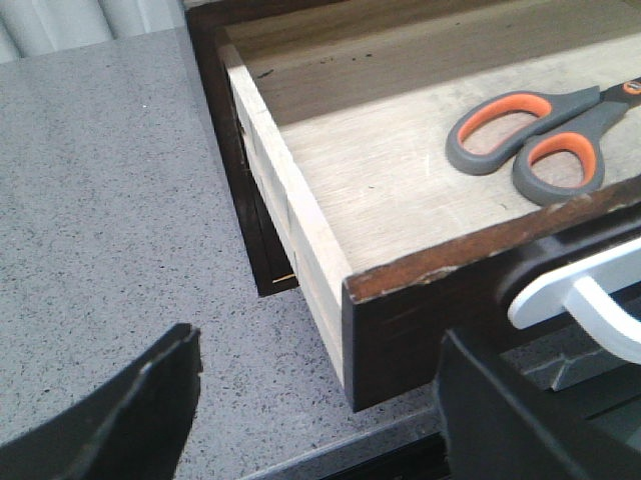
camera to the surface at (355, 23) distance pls 310 millimeters
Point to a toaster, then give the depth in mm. not in the image
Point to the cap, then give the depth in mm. not in the image
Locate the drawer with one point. (401, 301)
